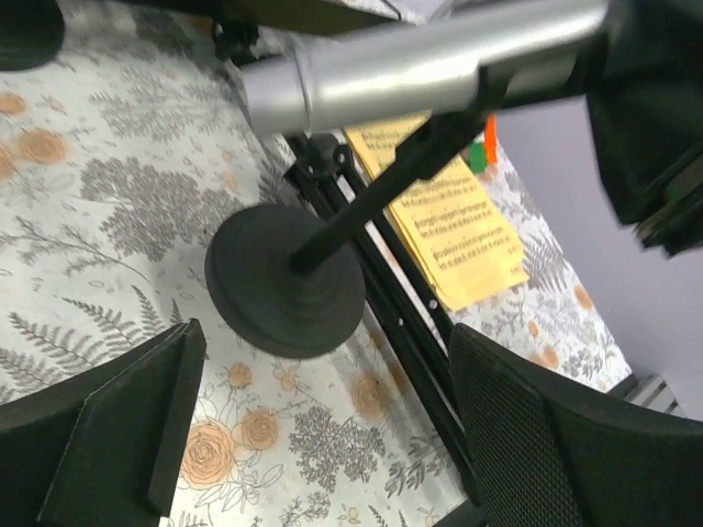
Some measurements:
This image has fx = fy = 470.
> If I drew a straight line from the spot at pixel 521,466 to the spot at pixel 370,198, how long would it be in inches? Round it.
7
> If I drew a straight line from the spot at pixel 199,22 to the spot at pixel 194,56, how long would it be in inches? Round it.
2
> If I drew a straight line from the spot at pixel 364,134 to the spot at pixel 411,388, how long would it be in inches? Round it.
12
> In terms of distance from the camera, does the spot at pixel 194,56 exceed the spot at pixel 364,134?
Nope.
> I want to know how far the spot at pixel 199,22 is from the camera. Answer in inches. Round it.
19
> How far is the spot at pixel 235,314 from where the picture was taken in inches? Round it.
11
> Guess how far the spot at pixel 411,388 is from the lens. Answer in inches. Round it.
17
